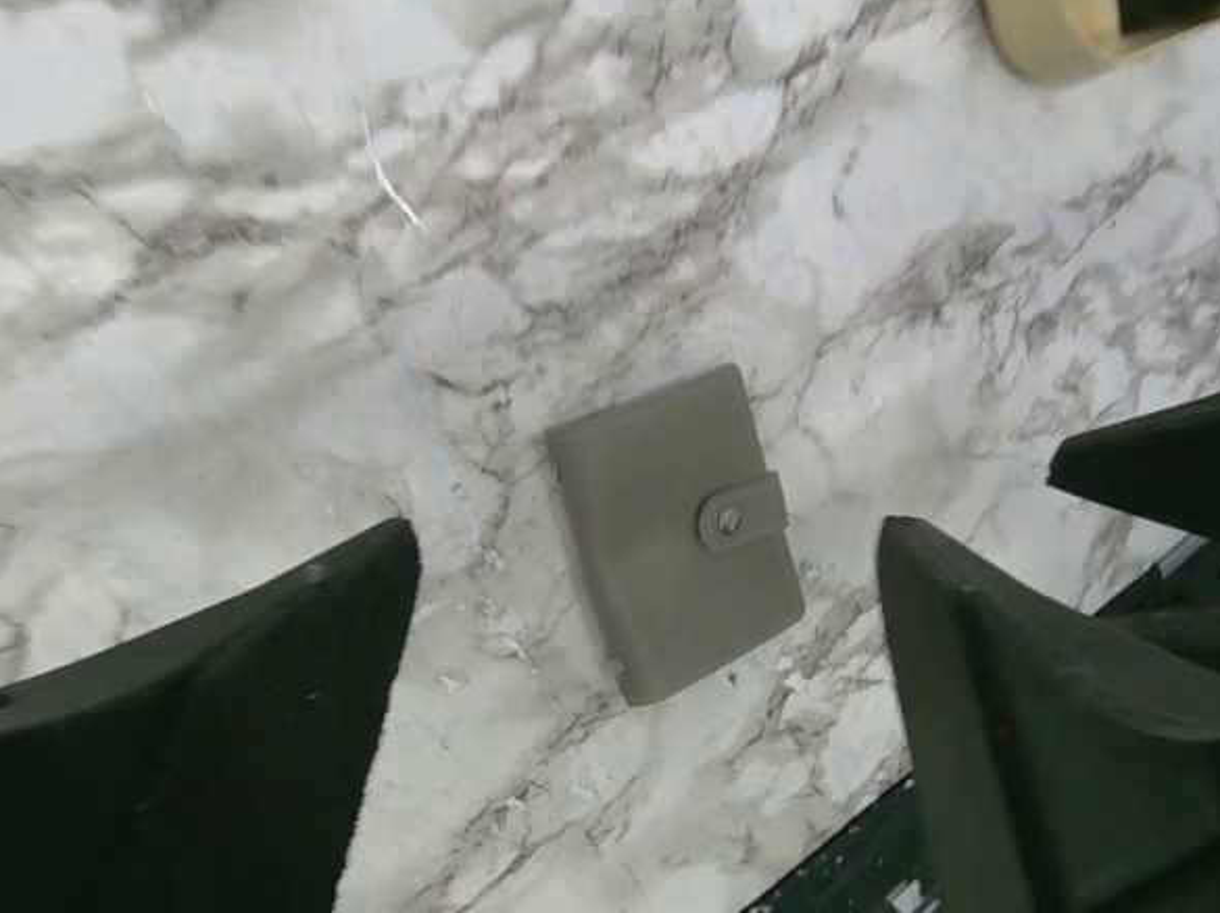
Question: From this photo, how wide is the grey card holder at column 666, row 480 in inches? Just the number.
Answer: 3.2

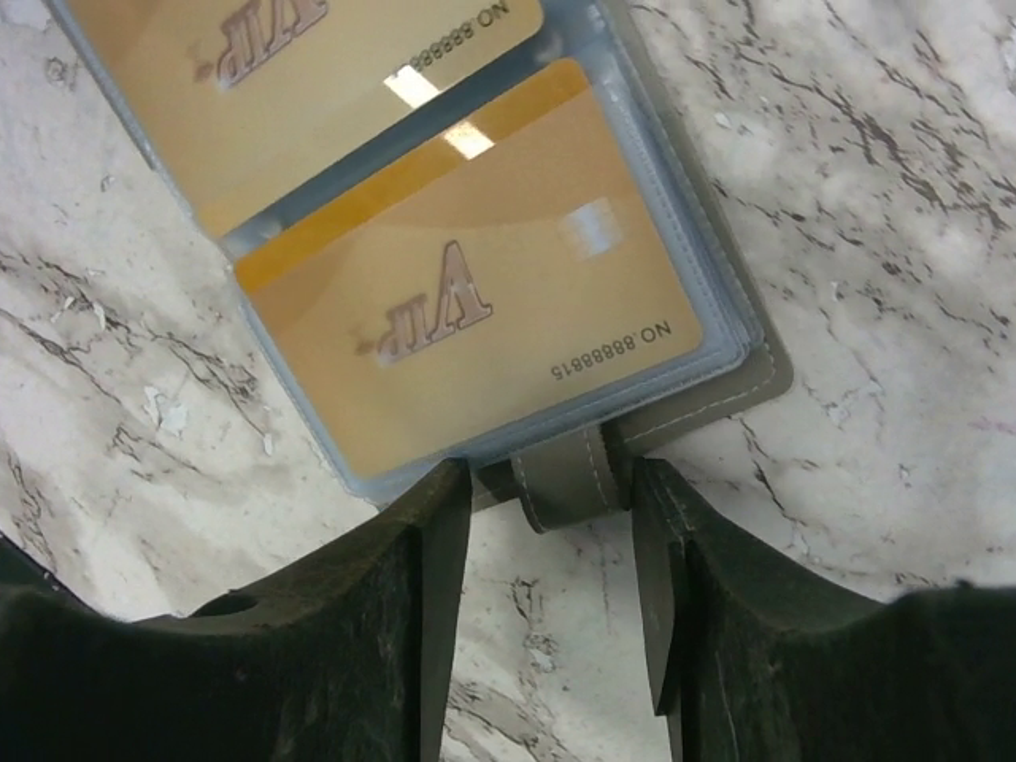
Question: From this photo, how wide is the card at column 469, row 294 in inches? Just the number.
Answer: 2.0

